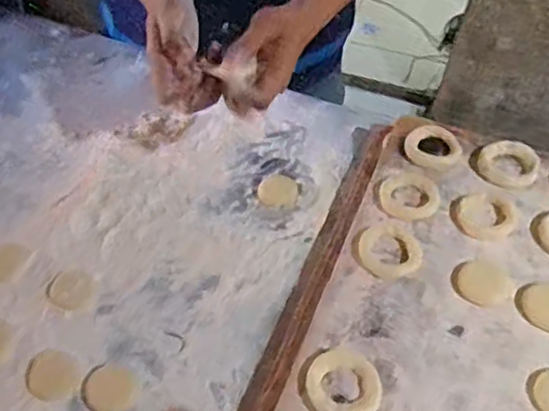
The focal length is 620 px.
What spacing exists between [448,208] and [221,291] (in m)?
0.259

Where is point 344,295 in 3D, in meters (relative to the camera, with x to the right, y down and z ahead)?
(0.065, 0.089, 0.621)

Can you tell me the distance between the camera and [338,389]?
562 millimetres

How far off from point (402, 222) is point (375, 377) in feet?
0.605

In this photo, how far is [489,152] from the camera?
0.751 metres

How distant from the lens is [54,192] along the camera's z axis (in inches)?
27.76

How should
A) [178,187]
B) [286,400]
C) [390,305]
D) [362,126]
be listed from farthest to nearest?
[362,126], [178,187], [390,305], [286,400]

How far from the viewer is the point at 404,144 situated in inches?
29.93

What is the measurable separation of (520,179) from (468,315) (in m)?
0.189

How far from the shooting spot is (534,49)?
184.5 centimetres

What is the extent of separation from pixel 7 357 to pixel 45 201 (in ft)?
0.621

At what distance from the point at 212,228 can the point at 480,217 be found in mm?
287

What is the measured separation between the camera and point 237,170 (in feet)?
2.537

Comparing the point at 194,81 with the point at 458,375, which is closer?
the point at 458,375

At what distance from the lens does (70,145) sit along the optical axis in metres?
0.760

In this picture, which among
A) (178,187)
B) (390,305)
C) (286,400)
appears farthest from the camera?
(178,187)

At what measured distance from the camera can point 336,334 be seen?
23.30 inches

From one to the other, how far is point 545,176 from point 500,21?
1.221m

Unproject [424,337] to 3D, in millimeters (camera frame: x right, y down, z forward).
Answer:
(137, 125, 602)

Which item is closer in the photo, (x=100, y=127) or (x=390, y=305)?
(x=390, y=305)

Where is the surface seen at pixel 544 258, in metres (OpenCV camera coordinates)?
(0.265, 0.055, 0.663)

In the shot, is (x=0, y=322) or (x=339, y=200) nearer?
(x=0, y=322)

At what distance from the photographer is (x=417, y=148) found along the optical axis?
2.482 ft
